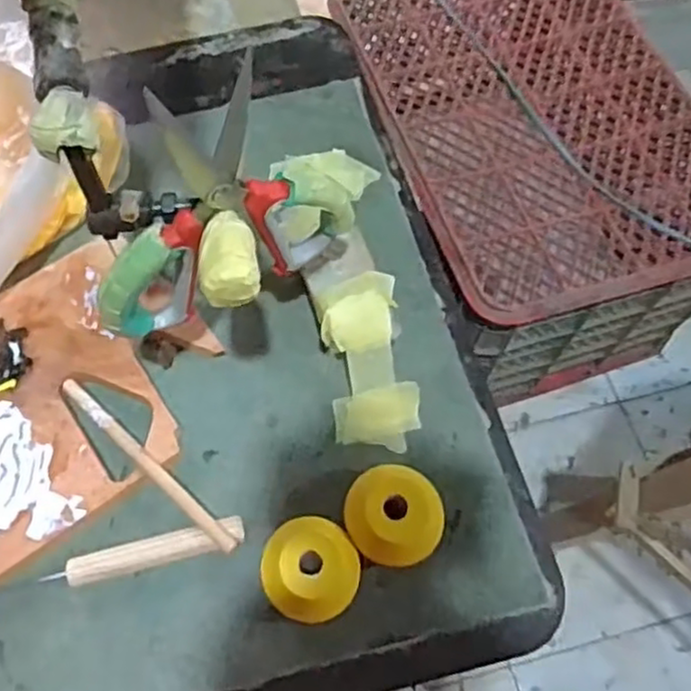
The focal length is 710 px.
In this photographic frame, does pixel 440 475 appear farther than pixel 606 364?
No

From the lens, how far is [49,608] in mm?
368

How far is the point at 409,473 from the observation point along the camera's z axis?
0.37 meters

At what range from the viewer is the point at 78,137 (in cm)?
24.5

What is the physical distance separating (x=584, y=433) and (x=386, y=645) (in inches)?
31.99

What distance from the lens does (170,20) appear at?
0.59 metres

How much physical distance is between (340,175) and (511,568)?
0.872 ft

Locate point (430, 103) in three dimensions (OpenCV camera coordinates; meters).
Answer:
(0.114, -0.327, 0.949)

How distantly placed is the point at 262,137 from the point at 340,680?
345 mm

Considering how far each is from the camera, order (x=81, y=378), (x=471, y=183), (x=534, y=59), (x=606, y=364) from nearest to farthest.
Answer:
1. (x=81, y=378)
2. (x=471, y=183)
3. (x=534, y=59)
4. (x=606, y=364)

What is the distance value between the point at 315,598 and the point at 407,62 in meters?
0.83

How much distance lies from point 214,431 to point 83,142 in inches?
7.94

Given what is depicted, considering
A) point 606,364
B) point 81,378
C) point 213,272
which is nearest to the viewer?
point 213,272

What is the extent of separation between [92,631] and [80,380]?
13.3 cm

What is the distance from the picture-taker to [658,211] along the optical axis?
894mm

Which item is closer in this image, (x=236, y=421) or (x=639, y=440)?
(x=236, y=421)

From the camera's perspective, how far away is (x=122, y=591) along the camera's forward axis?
1.225 feet

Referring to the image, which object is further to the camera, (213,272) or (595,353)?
(595,353)

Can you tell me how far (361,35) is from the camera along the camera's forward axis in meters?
1.00

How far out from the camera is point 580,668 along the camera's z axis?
98.1 cm

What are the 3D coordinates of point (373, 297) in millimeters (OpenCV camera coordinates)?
(15, -27, 390)

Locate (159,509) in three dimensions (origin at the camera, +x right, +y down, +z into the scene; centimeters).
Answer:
(-10.2, 8.9, 38.7)

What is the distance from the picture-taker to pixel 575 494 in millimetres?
1067
